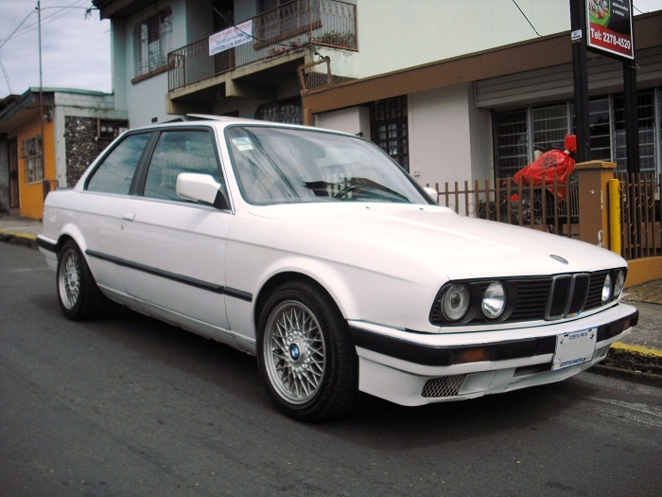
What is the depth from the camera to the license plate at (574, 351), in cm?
287.6
